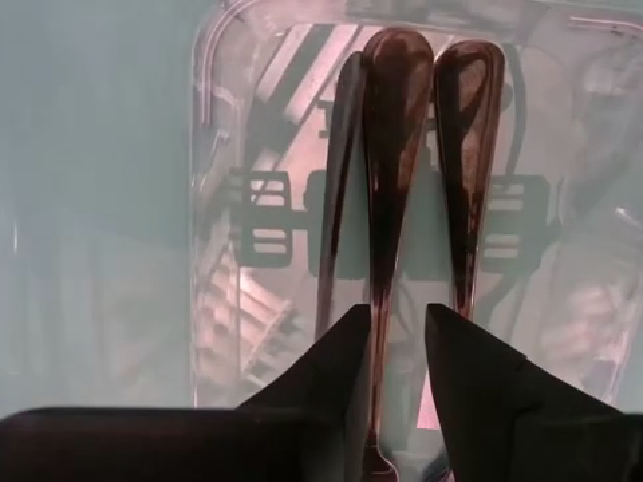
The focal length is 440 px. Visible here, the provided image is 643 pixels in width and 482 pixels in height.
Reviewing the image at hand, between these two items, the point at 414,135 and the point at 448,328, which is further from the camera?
the point at 414,135

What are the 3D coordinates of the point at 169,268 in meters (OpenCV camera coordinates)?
(-0.050, 0.009, 0.148)

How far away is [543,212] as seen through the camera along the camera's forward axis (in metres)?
0.131

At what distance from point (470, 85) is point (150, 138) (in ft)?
0.317

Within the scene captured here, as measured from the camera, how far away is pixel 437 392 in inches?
3.59

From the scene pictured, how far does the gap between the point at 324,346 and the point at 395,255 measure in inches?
2.50

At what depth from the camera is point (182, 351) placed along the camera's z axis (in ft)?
0.509

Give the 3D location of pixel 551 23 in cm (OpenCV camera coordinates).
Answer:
(6.5, -6.2, 11.7)

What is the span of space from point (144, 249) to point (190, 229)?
0.018 m

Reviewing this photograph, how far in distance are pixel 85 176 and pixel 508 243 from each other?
0.446 feet

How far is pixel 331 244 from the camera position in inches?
5.49

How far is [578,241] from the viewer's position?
13.2 cm

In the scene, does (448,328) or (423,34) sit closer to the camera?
(448,328)

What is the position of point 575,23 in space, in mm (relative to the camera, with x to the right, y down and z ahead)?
(72, -62, 116)

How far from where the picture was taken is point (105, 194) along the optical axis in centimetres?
14.3

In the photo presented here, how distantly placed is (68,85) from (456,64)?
11.4 cm

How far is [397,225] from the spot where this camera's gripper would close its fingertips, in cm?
3.6

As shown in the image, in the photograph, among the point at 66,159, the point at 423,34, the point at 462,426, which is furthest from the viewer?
the point at 66,159

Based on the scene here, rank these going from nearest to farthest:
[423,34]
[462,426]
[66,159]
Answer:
[462,426], [423,34], [66,159]

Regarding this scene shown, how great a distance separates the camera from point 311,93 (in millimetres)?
129

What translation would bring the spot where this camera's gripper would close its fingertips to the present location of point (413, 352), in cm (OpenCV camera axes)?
(1.3, 1.8, 3.8)

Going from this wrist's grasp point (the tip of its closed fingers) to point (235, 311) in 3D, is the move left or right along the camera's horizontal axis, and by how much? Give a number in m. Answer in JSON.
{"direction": "left", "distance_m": 0.048}

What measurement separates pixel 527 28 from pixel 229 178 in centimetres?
9.8

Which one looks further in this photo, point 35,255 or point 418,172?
point 35,255

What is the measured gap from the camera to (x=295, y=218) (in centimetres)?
13.9

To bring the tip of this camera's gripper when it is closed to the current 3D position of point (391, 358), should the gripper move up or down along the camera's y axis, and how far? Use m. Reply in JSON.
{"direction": "down", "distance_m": 0.020}

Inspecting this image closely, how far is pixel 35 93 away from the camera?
137 millimetres
